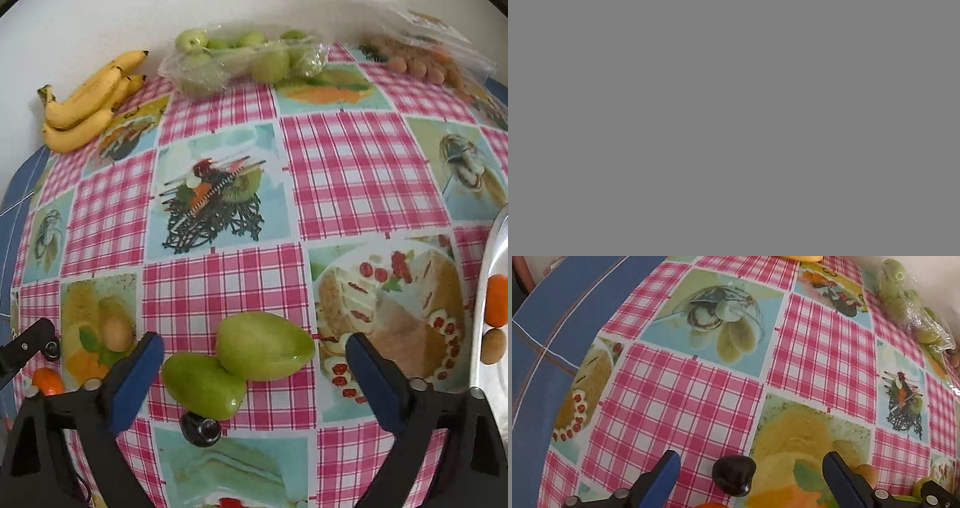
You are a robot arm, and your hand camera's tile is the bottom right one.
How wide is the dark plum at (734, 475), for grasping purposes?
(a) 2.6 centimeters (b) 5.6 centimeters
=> (a) 2.6 centimeters
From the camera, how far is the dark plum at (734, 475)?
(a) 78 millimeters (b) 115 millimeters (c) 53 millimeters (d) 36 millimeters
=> (b) 115 millimeters
